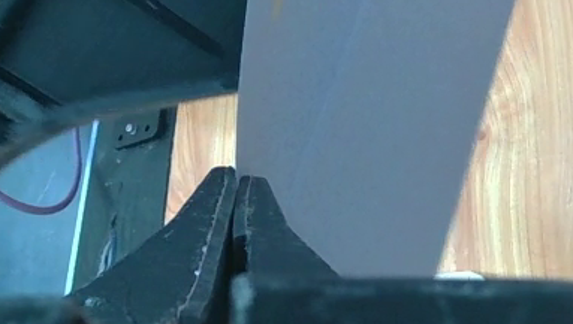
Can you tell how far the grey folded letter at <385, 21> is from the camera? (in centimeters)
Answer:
Estimated at 19.4 cm.
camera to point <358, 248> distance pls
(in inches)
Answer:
Estimated at 7.3 in.
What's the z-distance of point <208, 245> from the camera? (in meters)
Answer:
Its depth is about 0.099 m.
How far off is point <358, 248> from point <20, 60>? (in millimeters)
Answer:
Looks like 104 mm.
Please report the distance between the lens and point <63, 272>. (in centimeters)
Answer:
Around 61.5 cm.
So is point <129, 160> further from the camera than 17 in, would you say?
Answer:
Yep.
